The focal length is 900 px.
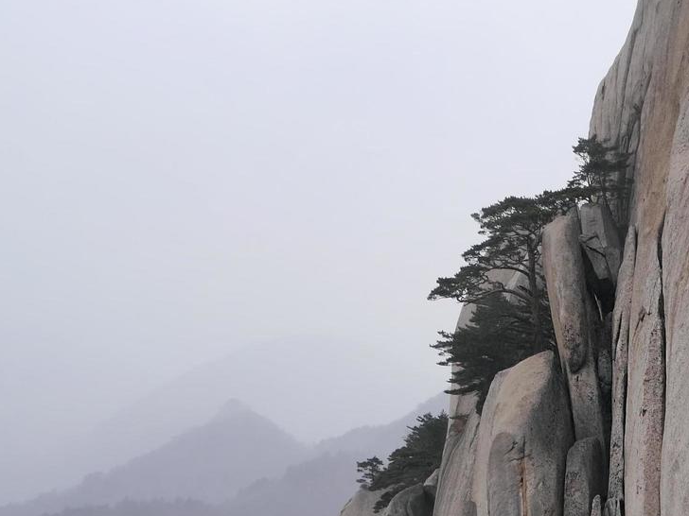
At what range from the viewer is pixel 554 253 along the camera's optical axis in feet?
74.5

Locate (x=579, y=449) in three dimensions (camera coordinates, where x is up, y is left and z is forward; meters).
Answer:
(-4.42, -5.40, 19.99)

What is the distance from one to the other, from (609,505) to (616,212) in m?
10.3

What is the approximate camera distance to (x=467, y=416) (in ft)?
90.7

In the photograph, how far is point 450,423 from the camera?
29321mm

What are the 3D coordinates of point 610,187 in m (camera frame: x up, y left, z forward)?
(2.13, -7.85, 25.92)

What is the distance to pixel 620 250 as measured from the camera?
24.6 meters

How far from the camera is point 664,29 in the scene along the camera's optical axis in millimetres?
23246

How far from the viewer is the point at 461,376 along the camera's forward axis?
2788cm

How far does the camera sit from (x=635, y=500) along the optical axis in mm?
15878

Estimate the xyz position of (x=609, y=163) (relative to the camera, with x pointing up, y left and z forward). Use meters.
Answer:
(2.80, -7.73, 25.74)

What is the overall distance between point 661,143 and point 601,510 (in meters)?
8.47

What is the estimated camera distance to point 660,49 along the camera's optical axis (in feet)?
75.2

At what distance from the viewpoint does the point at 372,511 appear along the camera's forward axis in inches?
1215

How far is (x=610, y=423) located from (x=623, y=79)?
12.4m

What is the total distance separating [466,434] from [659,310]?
431 inches
